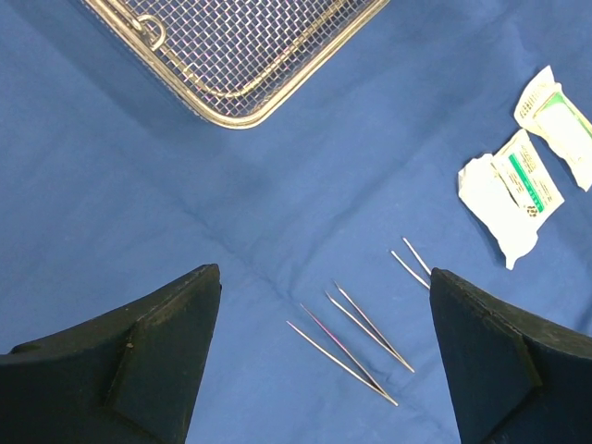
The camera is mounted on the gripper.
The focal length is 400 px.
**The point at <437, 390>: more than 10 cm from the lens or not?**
Yes

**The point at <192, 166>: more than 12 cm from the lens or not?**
Yes

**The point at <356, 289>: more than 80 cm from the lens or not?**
No

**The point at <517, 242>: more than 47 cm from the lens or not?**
No

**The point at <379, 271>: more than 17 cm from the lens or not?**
Yes

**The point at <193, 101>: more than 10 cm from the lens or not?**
Yes

